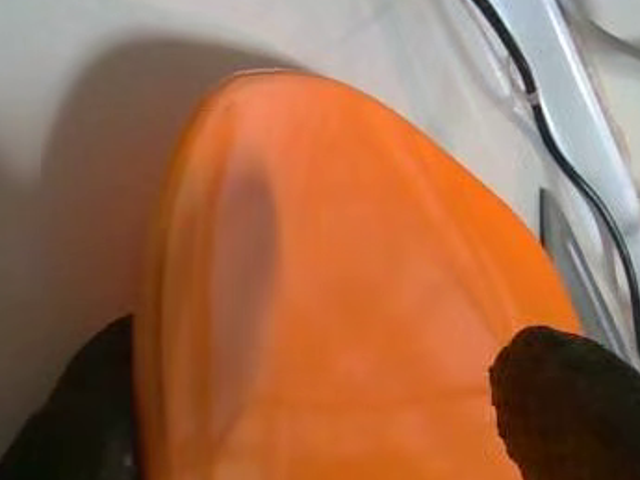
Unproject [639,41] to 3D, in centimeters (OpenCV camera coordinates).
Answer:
(18.4, -11.3, 45.7)

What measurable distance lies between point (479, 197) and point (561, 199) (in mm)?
238

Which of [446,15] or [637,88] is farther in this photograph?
[637,88]

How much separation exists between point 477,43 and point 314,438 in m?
0.313

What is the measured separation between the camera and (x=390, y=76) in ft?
0.908

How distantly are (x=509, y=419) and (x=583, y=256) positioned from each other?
0.369m

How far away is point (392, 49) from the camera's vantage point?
288 millimetres

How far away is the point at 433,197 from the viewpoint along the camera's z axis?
22.0 centimetres

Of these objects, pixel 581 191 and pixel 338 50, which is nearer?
pixel 338 50

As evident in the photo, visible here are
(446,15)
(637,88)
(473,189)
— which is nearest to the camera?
(473,189)

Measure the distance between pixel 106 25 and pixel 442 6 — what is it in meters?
0.268

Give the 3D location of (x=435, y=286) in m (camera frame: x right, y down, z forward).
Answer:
(0.031, 0.013, 0.204)

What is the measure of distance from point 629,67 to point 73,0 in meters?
0.416

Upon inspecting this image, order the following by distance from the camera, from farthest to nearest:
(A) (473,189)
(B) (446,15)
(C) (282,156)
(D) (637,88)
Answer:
(D) (637,88) → (B) (446,15) → (A) (473,189) → (C) (282,156)

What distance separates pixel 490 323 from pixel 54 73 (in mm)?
146

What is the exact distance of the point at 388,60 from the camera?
0.925ft

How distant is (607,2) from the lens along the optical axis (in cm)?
44.8

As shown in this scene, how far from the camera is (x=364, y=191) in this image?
19.1cm

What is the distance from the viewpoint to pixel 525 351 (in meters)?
0.098

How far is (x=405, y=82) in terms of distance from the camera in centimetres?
28.8

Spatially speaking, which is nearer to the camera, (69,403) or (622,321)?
(69,403)

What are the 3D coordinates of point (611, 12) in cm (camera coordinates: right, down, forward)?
(16.5, -12.8, 45.1)

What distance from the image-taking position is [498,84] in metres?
0.416
